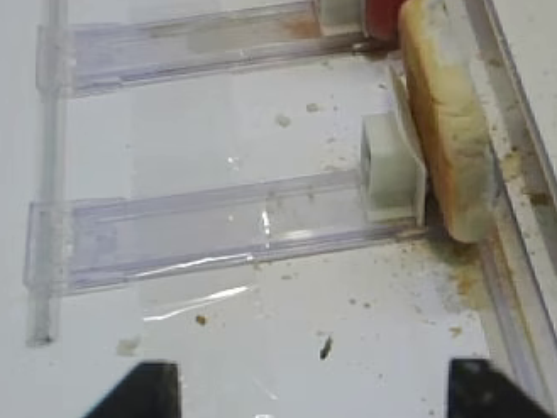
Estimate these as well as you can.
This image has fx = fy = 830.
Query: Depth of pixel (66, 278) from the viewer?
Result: 32.4 cm
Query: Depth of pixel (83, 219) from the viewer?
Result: 33.9 cm
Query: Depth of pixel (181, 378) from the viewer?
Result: 29.7 cm
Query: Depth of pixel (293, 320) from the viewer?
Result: 30.6 cm
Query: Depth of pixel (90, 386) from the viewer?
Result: 29.8 cm
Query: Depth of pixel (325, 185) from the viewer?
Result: 33.9 cm
